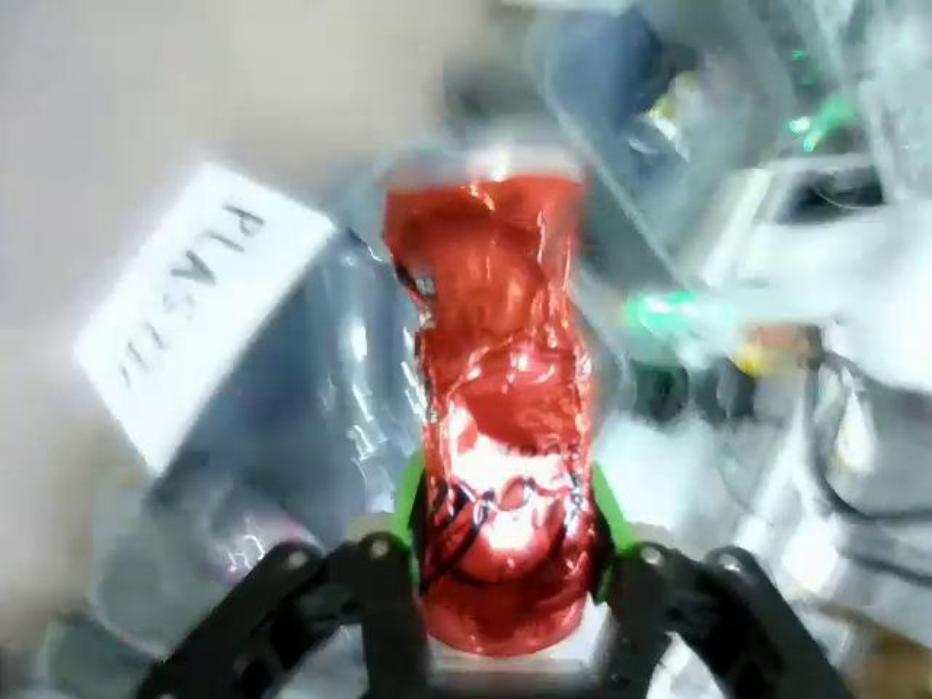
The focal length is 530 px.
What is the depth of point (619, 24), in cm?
40.0
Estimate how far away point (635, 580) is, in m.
0.097
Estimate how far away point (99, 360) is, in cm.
20.4
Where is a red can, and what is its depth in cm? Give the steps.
Pixel: (503, 423)
Opposite edges: (427, 420), (589, 411)
Apparent span = √((589 - 427)² + (420 - 411)²) = 162 px
True span ≈ 3.9 cm
Distance = focal length · true span / apparent span = 530 · 3.9 / 162 = 12.8 cm
